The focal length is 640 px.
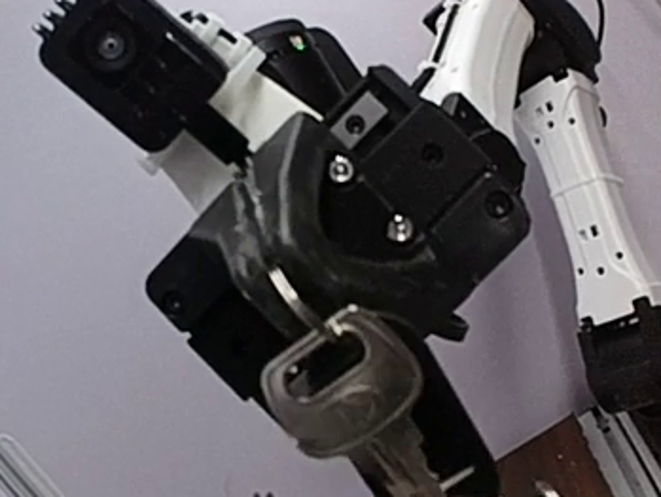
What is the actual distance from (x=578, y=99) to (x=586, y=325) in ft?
0.561

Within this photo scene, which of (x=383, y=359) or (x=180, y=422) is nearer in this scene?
(x=383, y=359)

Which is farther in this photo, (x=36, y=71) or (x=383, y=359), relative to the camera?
(x=36, y=71)

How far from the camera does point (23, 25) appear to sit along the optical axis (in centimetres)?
64.8

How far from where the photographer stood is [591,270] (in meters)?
0.443

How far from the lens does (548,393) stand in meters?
0.663

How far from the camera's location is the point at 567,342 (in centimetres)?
64.8

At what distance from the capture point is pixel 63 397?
76.5 centimetres

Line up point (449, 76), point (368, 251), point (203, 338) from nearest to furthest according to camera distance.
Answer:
point (368, 251) < point (203, 338) < point (449, 76)

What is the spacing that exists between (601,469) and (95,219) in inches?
23.51

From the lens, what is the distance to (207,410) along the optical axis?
29.27 inches

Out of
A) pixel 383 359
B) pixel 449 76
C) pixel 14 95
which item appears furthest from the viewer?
pixel 14 95

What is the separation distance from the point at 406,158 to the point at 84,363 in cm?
68.1

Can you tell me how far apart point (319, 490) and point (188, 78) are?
0.677m

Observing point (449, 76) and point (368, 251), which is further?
point (449, 76)

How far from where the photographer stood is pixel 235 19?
24.62 inches

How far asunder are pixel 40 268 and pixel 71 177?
125mm

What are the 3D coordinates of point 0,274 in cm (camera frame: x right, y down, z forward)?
(-41.7, 3.0, 73.2)

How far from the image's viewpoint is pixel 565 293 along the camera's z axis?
63.7cm

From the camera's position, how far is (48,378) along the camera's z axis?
76.1cm

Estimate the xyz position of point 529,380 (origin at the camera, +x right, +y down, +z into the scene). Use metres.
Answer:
(0.218, 0.141, 0.663)

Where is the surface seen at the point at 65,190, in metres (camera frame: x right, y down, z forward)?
(-0.307, -0.069, 0.694)

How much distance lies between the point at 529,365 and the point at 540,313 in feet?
0.191
